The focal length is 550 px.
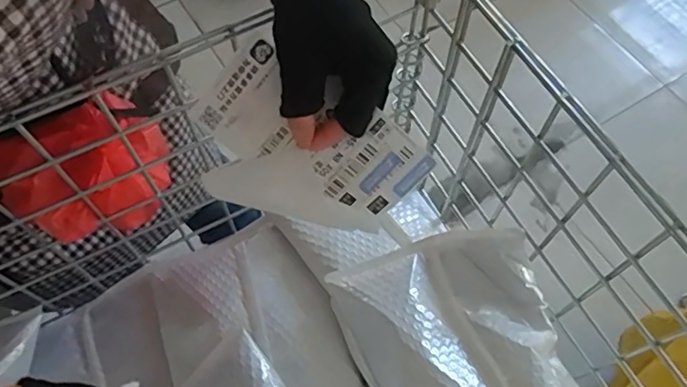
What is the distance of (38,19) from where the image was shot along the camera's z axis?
0.283 meters

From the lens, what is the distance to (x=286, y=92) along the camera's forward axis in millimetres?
353

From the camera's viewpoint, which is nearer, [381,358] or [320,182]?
[320,182]

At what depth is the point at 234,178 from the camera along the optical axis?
38.8 centimetres

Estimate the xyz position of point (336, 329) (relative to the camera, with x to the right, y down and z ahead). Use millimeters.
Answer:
(-7, 134, 546)

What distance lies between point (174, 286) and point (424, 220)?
280 mm

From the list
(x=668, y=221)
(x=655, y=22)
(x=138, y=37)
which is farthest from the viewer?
(x=655, y=22)

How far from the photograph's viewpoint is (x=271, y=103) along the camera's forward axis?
0.376 m

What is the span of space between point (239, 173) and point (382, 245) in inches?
8.93

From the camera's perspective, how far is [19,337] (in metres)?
0.544

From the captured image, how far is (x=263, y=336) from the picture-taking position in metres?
0.534

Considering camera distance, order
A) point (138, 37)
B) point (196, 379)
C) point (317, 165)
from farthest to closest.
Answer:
point (138, 37), point (196, 379), point (317, 165)

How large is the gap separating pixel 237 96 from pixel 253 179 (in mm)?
58

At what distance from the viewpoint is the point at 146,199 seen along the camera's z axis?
1.762 feet

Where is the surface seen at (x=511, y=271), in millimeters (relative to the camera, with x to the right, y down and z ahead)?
(154, 71, 508)

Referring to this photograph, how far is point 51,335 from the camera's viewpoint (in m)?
0.596

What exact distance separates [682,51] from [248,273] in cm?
145.3

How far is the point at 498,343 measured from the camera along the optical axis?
1.557 ft

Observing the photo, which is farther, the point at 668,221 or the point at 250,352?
the point at 250,352

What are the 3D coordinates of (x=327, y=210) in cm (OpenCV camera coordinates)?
(-1.1, 1.2, 38.5)

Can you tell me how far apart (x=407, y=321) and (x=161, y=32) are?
39.5 centimetres

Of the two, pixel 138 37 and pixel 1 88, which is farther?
pixel 138 37

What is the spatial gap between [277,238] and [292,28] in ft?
0.997
